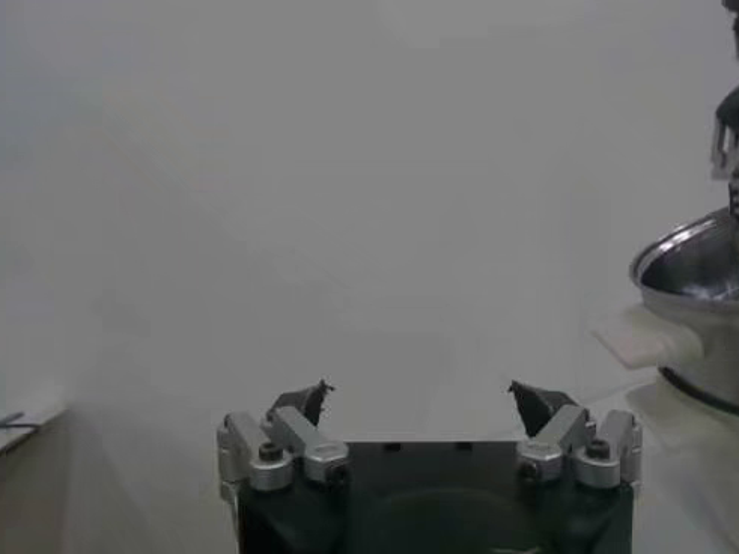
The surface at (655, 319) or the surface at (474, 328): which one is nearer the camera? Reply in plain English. Of the surface at (655, 319) and the surface at (474, 328), nearest the camera position is the surface at (655, 319).
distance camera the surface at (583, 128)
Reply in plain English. Along the camera's viewing axis, the surface at (583, 128) is 22.4 inches out.
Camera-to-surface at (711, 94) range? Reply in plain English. The camera is separated from the surface at (711, 94) by 21.7 inches.
